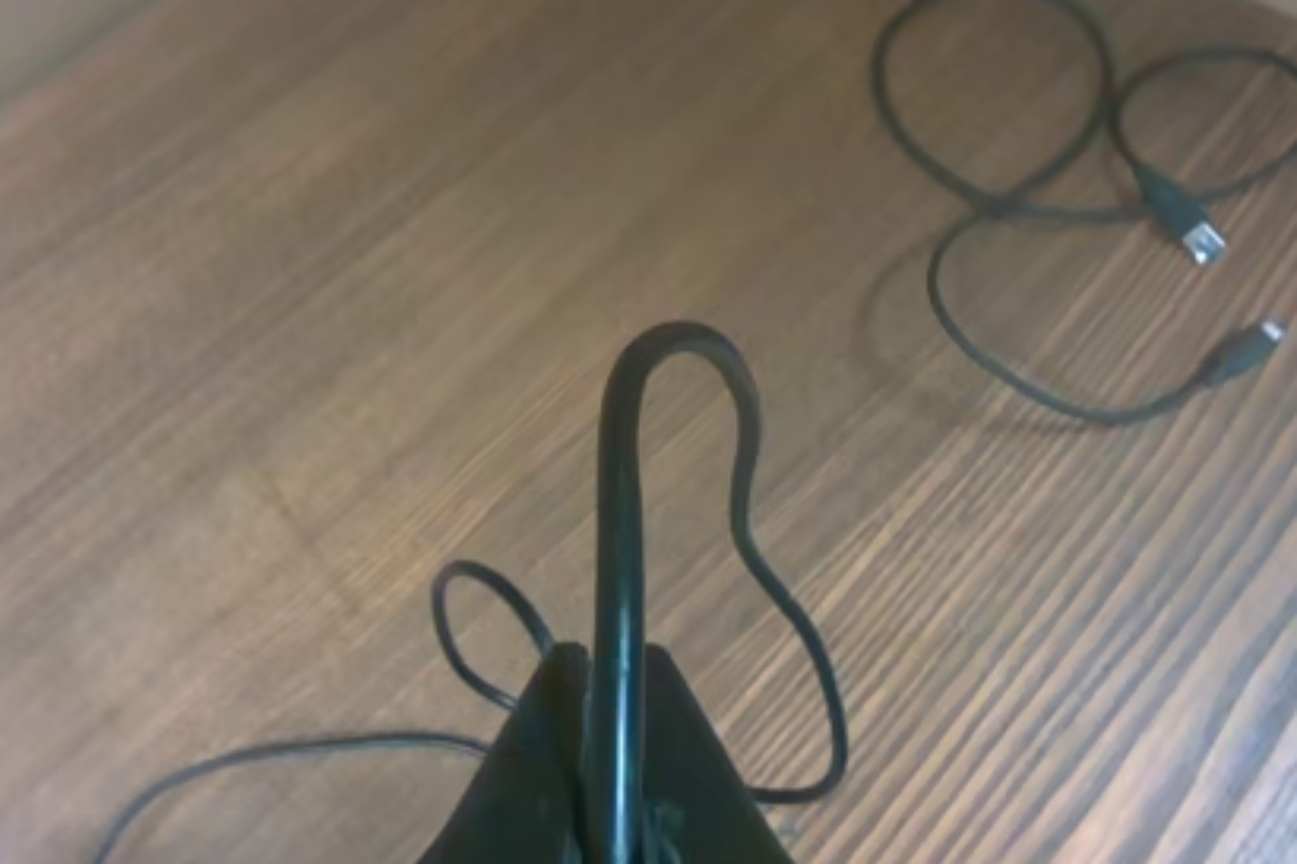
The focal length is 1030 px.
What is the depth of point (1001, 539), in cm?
38.2
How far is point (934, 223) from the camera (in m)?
0.454
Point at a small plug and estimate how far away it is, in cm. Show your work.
Location: (1178, 210)
Edges: (1132, 167), (1219, 255)
Span in the image = √((1219 - 1132)² + (255 - 167)²) = 124 px
Actual span ≈ 5.2 cm
Depth = focal length × actual span / span in the image = 1030 × 5.2 / 124 = 43.2 cm
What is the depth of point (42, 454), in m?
0.459
